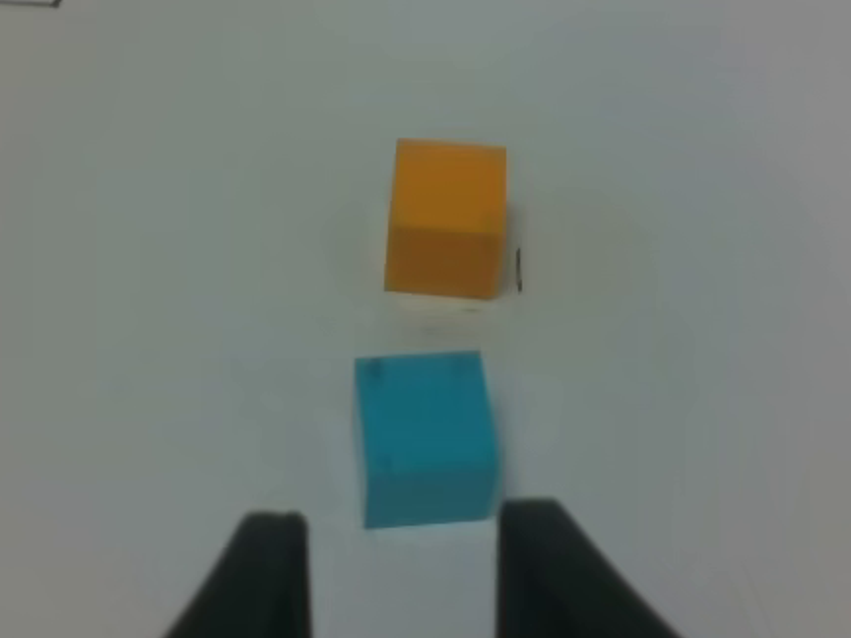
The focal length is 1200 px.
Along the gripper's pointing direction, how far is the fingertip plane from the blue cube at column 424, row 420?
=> approx. 21.4 cm
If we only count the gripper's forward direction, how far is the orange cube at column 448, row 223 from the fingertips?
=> approx. 27.7 cm
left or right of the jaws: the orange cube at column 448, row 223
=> right
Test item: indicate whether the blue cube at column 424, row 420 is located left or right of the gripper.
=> right
